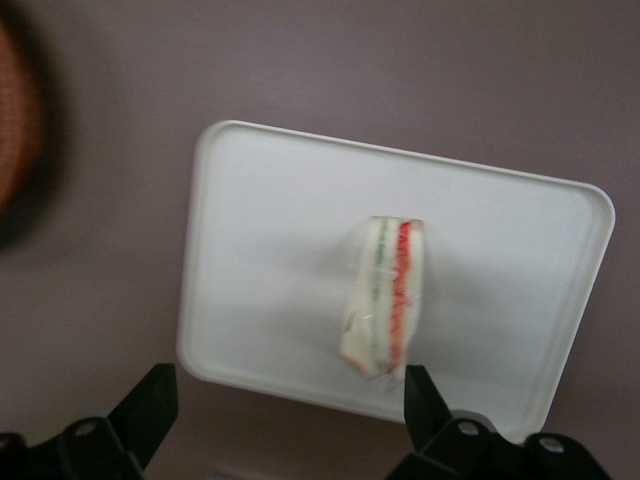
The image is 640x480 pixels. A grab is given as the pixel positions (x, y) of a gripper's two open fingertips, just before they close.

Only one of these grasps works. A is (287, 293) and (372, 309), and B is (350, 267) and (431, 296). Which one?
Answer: B

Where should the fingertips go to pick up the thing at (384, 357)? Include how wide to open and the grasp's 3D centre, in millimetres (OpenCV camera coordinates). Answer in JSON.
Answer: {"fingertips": [[342, 283], [428, 304]], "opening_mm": 81, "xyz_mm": [58, 45, 357]}

